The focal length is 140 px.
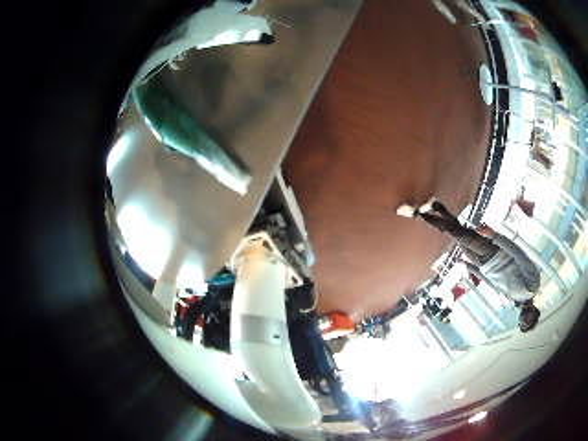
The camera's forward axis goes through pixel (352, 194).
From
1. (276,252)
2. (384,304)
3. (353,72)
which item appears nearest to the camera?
(276,252)

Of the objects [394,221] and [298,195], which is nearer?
[298,195]

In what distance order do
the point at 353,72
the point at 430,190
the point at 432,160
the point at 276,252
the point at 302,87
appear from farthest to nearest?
the point at 430,190
the point at 432,160
the point at 353,72
the point at 276,252
the point at 302,87

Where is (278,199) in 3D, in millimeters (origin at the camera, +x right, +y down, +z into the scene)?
(-375, 25, 639)

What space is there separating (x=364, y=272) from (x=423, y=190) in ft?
4.390

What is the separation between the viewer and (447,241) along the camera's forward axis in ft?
8.356

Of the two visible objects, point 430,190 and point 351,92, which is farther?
point 430,190

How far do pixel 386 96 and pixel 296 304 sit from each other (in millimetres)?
1293

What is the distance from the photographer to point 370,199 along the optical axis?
3.920ft

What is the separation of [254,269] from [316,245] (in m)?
1.100

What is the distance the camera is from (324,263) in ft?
4.525

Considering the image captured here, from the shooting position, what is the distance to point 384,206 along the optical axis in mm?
1303

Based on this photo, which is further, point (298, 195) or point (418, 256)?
point (418, 256)

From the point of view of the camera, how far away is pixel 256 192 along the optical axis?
10.0 cm

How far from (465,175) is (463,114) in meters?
0.912

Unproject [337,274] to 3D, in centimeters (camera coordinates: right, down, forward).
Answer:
(-19.9, 100.0, 155.9)

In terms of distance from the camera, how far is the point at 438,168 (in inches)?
53.36

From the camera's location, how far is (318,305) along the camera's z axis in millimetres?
1864

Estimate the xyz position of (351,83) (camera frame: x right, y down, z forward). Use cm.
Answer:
(-0.8, -69.8, 72.1)

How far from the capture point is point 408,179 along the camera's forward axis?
125.7 cm

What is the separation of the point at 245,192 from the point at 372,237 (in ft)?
4.806

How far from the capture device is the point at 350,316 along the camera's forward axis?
2.652 m

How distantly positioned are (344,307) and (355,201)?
2.382 meters
